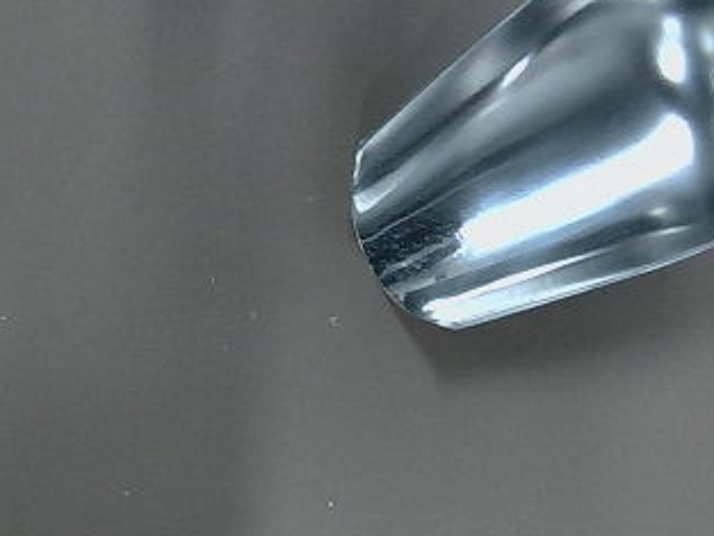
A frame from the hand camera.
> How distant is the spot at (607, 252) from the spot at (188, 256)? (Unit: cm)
13.9 cm
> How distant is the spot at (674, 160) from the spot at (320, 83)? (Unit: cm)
12.0 cm
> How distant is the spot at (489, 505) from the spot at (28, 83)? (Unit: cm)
21.6 cm
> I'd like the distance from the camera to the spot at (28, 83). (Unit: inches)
14.6 in
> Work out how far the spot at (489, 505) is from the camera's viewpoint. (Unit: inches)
13.9 in
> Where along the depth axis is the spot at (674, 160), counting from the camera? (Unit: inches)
13.4 in
